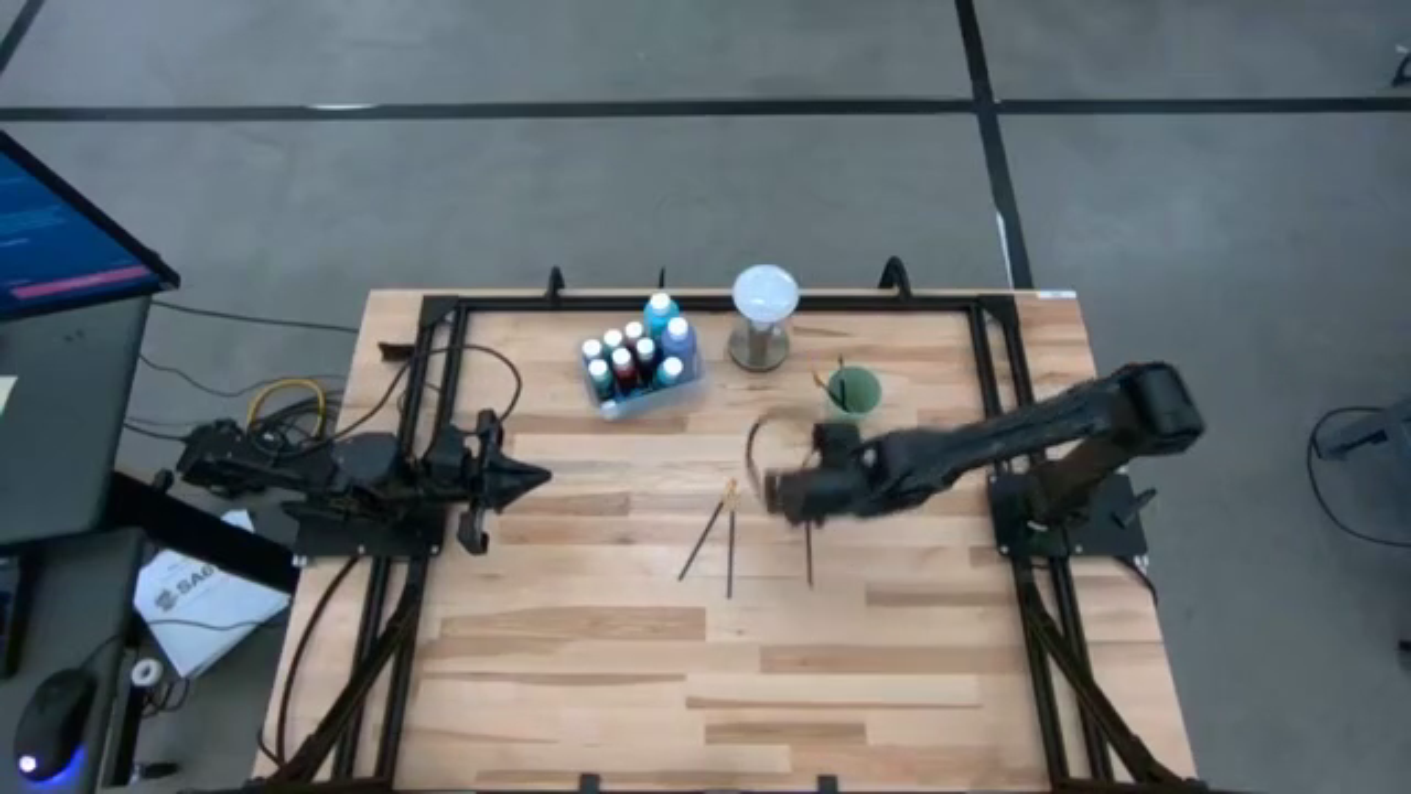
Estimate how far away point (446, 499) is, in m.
0.848
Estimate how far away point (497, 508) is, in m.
0.853
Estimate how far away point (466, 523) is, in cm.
80.0
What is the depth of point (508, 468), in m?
0.860
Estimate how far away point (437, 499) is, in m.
0.847
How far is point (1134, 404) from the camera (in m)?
0.681
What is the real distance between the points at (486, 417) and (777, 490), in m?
0.374
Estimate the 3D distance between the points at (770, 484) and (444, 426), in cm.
39.3
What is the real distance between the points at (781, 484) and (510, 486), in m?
0.328
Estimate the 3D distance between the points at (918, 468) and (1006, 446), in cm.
8.5
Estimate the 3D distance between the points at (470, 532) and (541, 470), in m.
0.113
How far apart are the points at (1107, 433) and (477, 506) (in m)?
0.682
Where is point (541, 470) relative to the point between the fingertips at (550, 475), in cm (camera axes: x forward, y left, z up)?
-0.4, 1.0, 0.6
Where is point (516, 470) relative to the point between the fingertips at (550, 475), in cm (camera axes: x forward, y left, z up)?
-0.3, 4.0, 0.6
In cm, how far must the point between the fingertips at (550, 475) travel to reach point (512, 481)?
4.5
